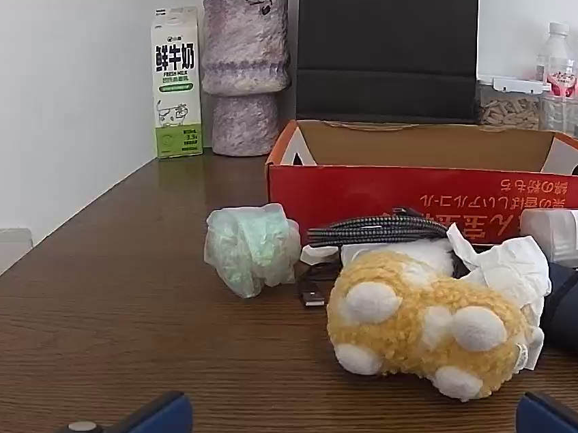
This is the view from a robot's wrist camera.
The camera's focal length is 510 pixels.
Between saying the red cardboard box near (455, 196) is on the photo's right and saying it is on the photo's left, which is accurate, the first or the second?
the first
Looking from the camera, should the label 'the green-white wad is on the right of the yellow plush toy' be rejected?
yes
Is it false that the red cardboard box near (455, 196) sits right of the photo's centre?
no
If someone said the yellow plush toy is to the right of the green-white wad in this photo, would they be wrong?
no
